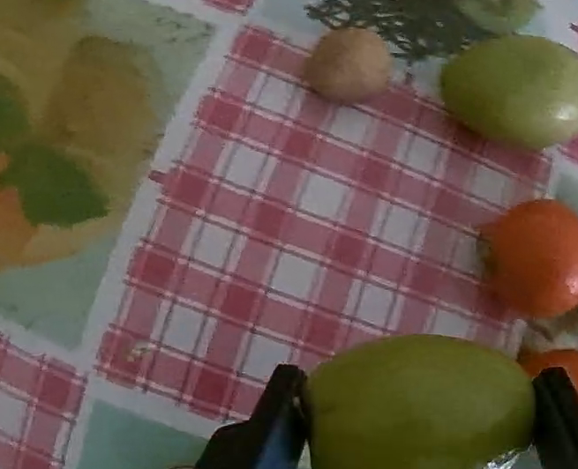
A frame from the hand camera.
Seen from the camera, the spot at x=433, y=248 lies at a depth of one hundred sixty-six millimetres.
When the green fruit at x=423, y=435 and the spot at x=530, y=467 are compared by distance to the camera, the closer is the green fruit at x=423, y=435.
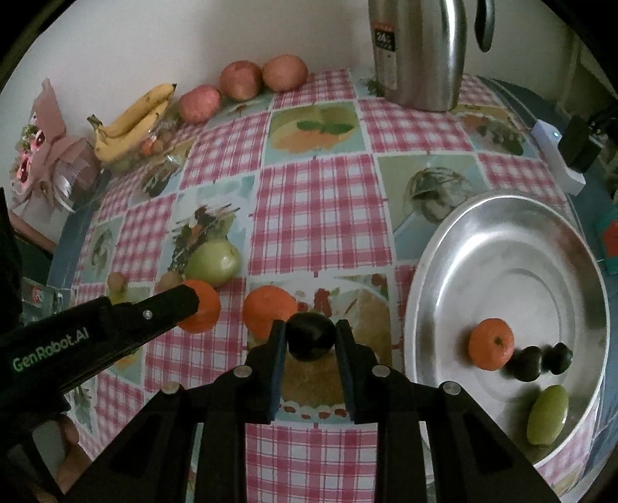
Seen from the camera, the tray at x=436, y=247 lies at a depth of one hundred thirty-nine millimetres.
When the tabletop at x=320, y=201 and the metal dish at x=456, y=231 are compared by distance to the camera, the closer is the metal dish.
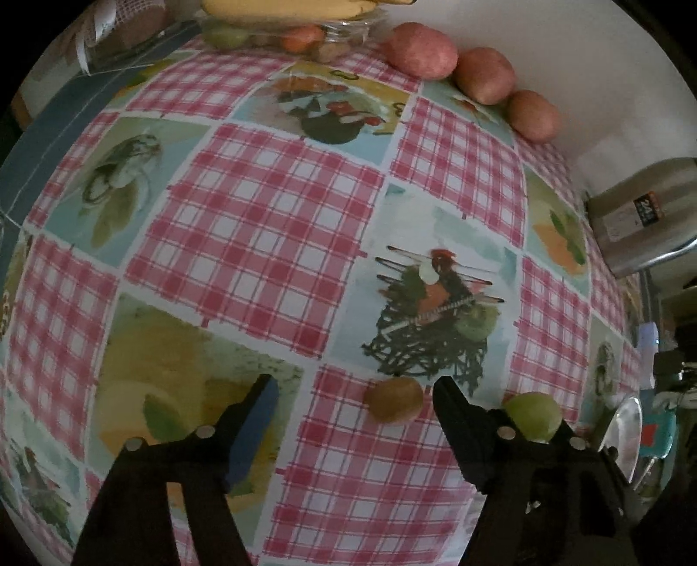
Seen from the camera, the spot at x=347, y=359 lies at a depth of one hundred thirty millimetres.
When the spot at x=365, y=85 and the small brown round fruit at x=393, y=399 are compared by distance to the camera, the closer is the small brown round fruit at x=393, y=399.
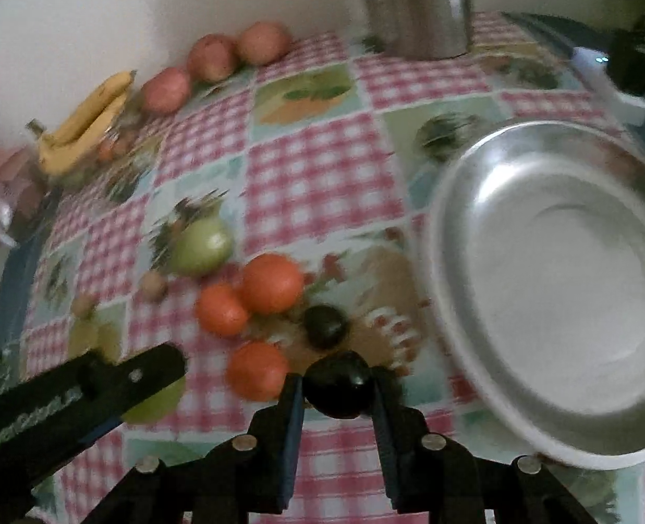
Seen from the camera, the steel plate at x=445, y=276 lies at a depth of one hundred fifty-two millimetres.
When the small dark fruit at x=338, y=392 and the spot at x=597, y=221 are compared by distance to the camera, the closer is the small dark fruit at x=338, y=392.
